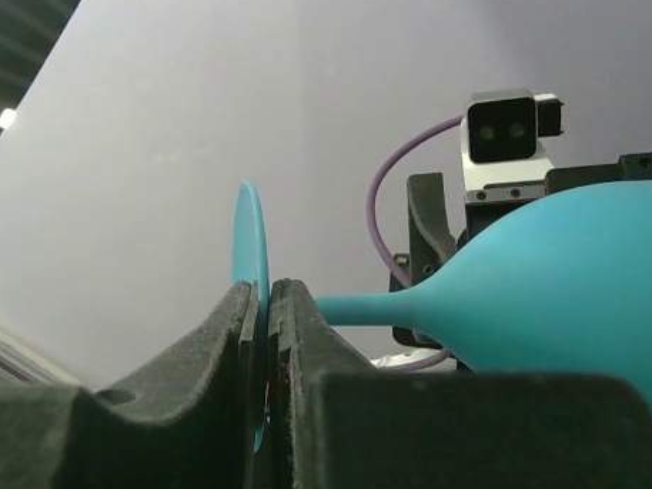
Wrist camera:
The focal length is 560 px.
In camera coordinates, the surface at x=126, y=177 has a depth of 0.814 metres.
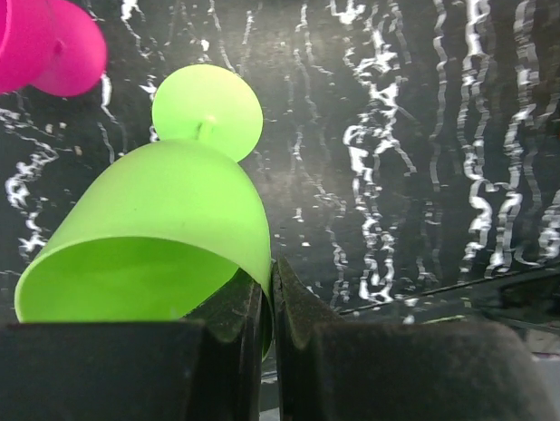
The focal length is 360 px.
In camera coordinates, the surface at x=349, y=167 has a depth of 0.368 metres.
